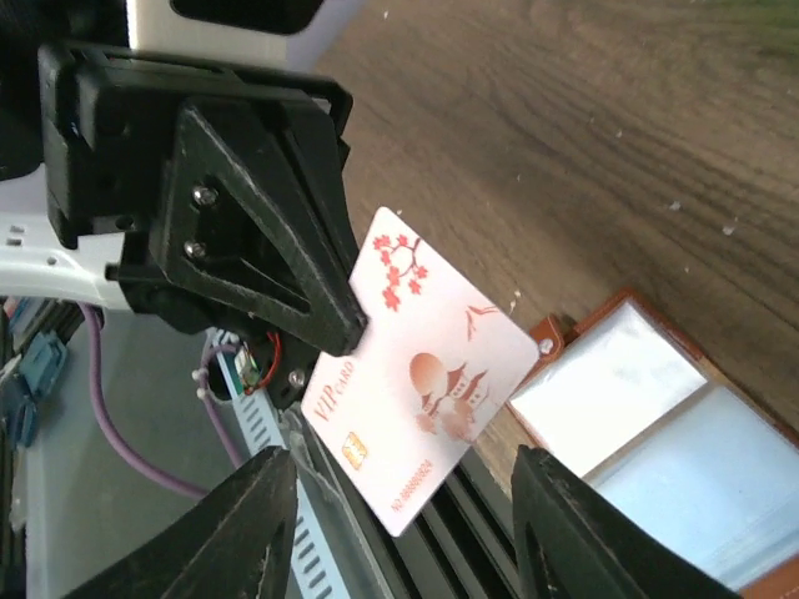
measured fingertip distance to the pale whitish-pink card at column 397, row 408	3.7 centimeters
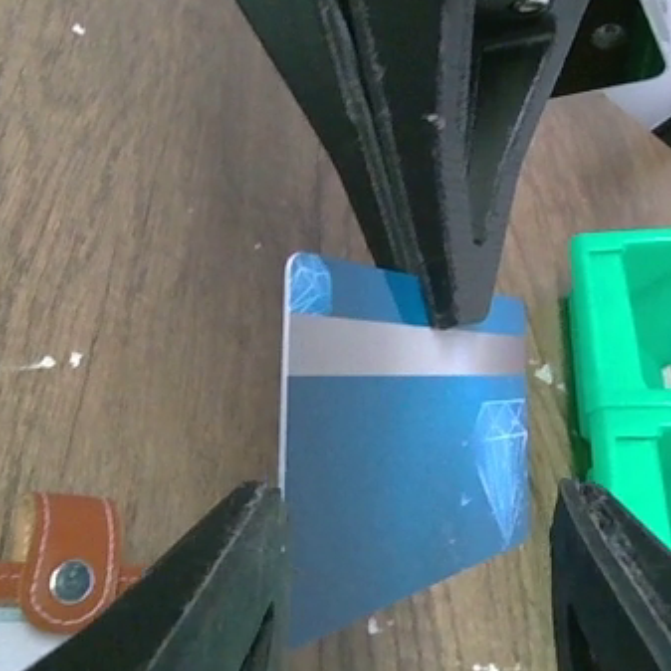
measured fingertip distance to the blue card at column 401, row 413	3.5 centimeters
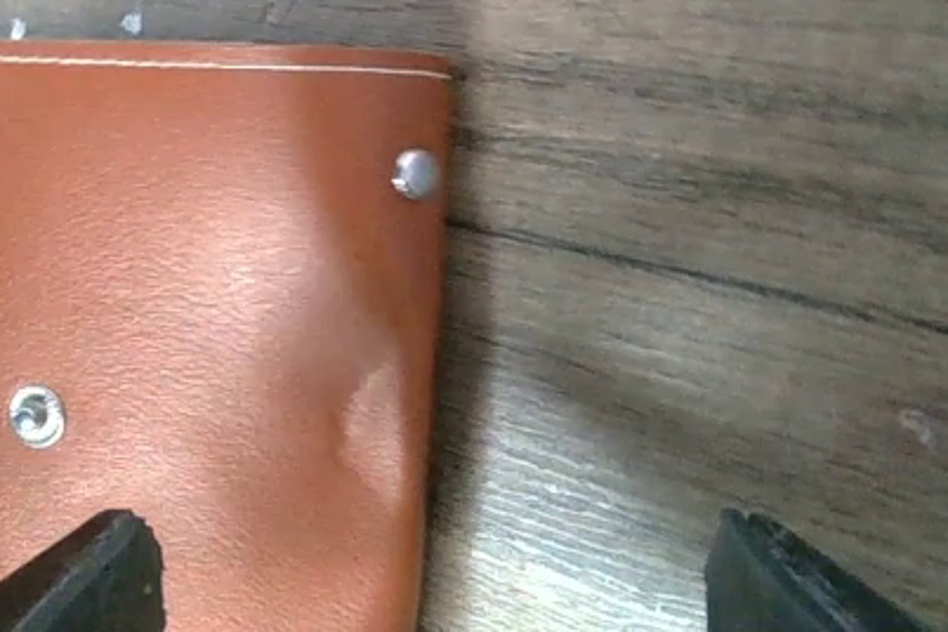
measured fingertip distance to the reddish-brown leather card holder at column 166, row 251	5.2 centimeters
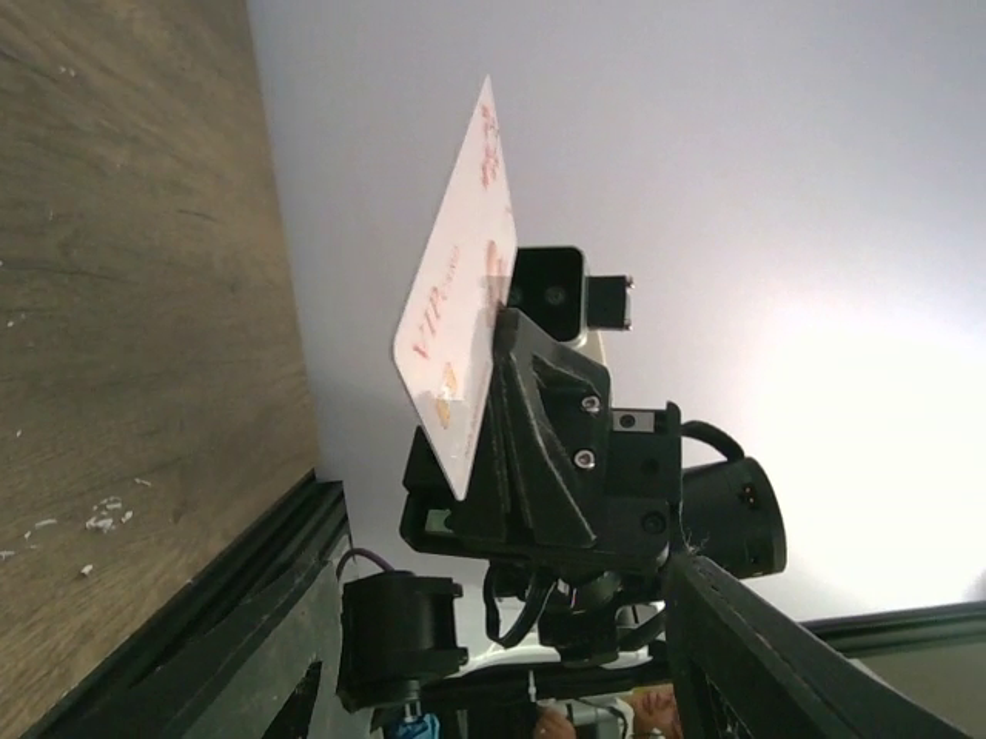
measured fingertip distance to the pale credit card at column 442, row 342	4.8 centimeters
